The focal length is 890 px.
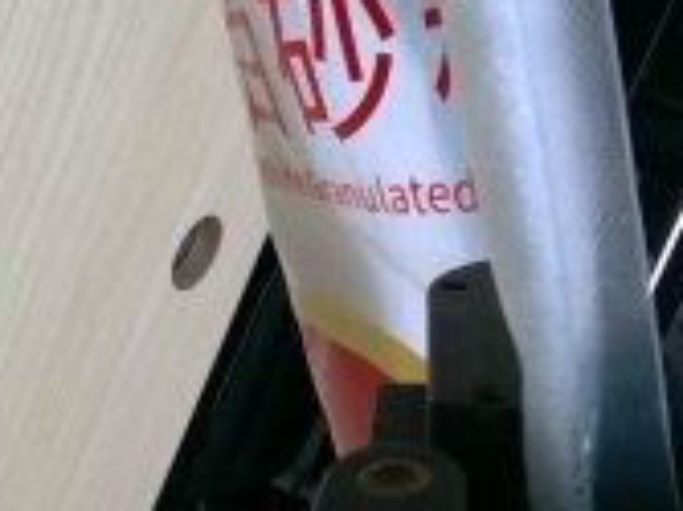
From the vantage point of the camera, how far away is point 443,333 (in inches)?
3.70

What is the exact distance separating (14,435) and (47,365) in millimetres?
38

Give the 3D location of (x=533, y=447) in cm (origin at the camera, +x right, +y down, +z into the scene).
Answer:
(1.8, 1.7, 7.9)

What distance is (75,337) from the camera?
0.468 metres

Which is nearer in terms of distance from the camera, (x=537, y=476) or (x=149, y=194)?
(x=537, y=476)

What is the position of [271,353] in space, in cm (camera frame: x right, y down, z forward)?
(-9.9, 14.6, 133.4)

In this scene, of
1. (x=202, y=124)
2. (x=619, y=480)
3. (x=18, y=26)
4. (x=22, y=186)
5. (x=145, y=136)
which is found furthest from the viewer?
(x=202, y=124)

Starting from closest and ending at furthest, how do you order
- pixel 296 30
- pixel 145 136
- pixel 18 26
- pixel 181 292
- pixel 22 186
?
pixel 296 30
pixel 18 26
pixel 22 186
pixel 145 136
pixel 181 292

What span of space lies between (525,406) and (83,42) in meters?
0.343

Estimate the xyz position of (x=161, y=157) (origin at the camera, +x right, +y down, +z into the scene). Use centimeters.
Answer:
(-9.0, -5.0, 46.8)

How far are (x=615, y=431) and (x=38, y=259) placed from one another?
14.77 inches

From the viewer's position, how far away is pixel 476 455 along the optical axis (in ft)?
0.263

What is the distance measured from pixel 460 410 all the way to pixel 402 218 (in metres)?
0.066

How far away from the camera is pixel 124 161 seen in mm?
441

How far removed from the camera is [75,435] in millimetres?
508

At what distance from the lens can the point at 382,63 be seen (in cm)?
13.5

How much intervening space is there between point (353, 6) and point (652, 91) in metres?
1.419

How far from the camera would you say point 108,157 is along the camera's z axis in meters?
0.430

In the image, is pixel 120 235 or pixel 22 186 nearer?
pixel 22 186

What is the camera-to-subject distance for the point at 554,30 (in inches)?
2.94

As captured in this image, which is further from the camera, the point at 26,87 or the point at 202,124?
the point at 202,124

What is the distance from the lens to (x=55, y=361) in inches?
18.21

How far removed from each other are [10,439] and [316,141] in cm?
36.2
